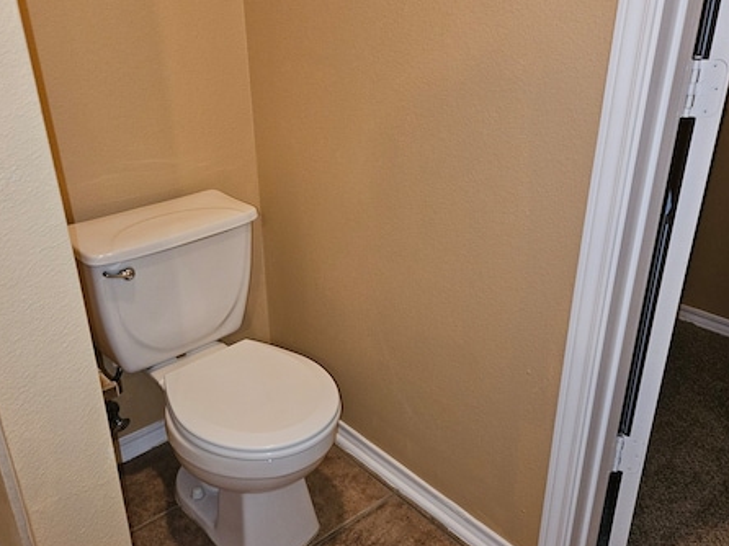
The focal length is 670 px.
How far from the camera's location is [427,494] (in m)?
1.76

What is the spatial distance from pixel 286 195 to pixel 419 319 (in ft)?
1.82

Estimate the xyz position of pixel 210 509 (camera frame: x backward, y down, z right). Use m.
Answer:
(-1.71, 0.62, -0.40)

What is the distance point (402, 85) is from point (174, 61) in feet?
2.06

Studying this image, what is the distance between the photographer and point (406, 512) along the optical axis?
1774mm

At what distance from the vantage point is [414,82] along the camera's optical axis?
4.70 ft

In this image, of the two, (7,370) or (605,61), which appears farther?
(605,61)

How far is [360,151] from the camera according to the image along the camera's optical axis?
162cm

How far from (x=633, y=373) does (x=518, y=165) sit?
50 cm

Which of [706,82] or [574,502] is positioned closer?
[706,82]

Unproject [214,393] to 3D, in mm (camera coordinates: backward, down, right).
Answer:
(-1555, 283, -352)

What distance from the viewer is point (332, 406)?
1530mm

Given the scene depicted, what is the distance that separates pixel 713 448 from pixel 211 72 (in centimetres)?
179

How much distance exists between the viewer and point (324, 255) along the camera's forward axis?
6.05ft

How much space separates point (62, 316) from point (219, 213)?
3.28 ft

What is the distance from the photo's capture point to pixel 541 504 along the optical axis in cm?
147

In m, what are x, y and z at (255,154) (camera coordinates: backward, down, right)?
(-1.95, -0.34, -0.32)

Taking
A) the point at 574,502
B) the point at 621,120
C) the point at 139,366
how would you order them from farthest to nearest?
1. the point at 139,366
2. the point at 574,502
3. the point at 621,120

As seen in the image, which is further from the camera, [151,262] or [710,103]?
[151,262]

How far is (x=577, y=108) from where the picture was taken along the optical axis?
1174 millimetres

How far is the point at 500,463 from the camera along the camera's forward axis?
1.53 meters

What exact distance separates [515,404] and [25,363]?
3.40 ft

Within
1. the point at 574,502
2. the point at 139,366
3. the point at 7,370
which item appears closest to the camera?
the point at 7,370
